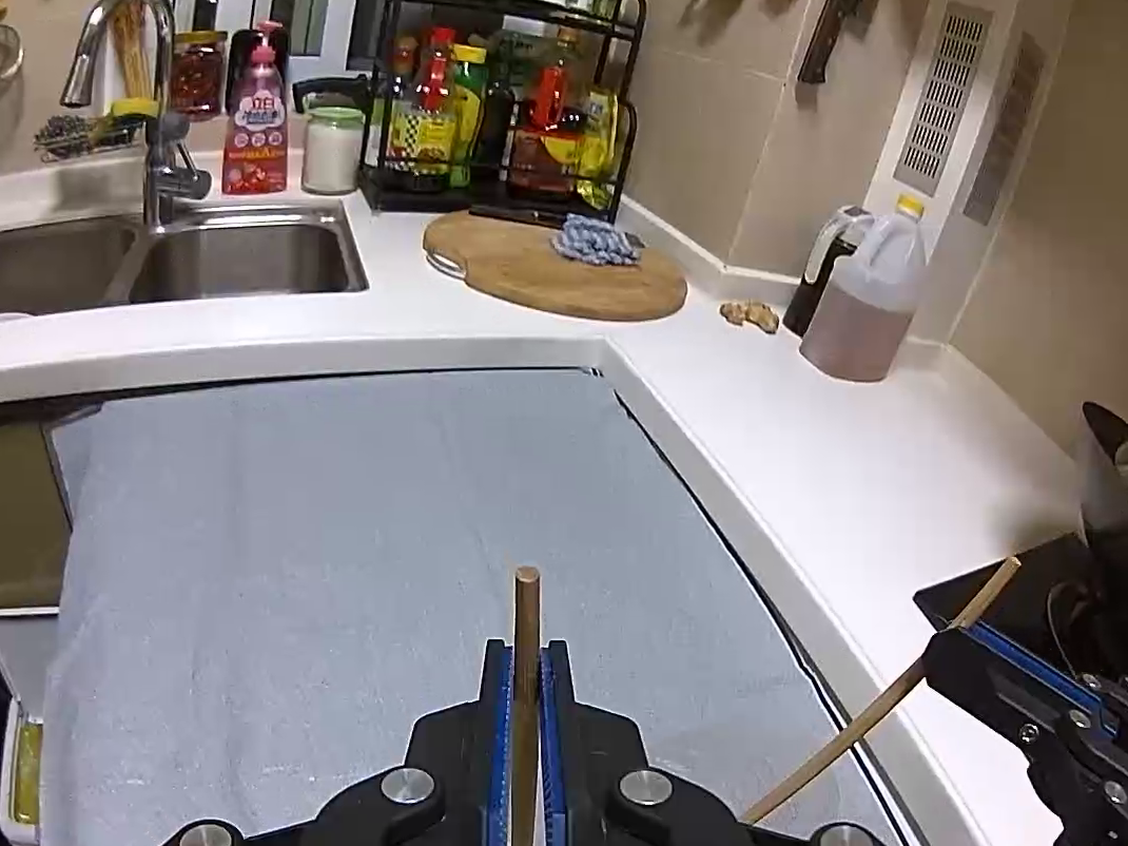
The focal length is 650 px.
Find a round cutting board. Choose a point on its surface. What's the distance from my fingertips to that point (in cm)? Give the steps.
Where the fingertips would meet: at (526, 663), depth ≈ 13.1 cm
Round cutting board: at (506, 260), depth ≈ 75.4 cm
Forward = object depth - fingertip depth = 75.4 - 13.1 = 62.3 cm
Right of the fingertips ≈ -2.5 cm
Down from the fingertips ≈ -32.1 cm
Straight-line distance = sqrt(forward^2 + right^2 + down^2) = sqrt(62.3^2 + (-2.5)^2 + (-32.1)^2) = 70.1 cm
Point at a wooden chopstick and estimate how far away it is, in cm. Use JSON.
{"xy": [916, 669], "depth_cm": 14.8}
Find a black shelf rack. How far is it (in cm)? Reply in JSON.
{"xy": [477, 7], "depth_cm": 77.3}
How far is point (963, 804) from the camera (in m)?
0.299
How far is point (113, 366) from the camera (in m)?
0.494
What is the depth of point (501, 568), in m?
0.459
